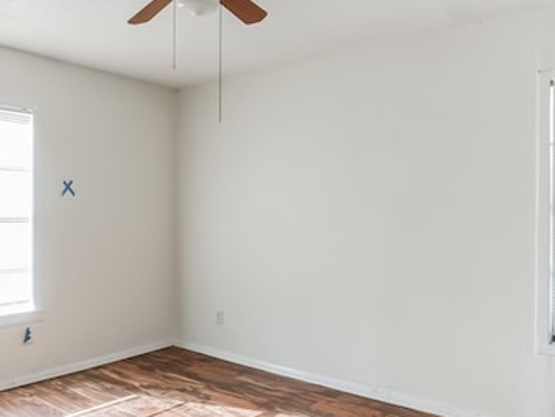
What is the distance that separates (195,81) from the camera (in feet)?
16.3

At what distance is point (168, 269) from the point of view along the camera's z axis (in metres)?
5.26

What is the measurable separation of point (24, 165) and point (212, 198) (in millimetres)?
1762

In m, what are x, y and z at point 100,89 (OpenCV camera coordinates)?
(-1.62, -1.08, 4.51)

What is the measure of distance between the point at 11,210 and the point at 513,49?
3.77 m

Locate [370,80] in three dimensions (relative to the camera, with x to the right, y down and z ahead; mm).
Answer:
(697, -983, 3976)

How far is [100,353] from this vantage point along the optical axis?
458cm

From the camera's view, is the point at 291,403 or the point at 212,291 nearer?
the point at 291,403

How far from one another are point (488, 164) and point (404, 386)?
1667mm

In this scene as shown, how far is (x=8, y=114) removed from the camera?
12.6 ft

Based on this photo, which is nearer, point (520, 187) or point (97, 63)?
point (520, 187)

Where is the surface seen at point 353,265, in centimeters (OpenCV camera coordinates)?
(57, 43, 411)

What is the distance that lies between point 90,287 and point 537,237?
3475mm

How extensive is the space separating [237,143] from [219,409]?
7.57 ft

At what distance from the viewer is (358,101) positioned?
4.05 meters

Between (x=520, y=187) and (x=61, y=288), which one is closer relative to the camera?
(x=520, y=187)

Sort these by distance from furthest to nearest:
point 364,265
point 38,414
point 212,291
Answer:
point 212,291 → point 364,265 → point 38,414

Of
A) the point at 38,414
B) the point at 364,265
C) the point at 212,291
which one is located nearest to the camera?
the point at 38,414

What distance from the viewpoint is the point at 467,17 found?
3.46 meters

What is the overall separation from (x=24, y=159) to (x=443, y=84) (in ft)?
10.6

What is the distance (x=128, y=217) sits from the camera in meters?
4.82

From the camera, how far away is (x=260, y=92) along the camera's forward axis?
4.60m

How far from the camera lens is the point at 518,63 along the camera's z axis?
11.1 feet
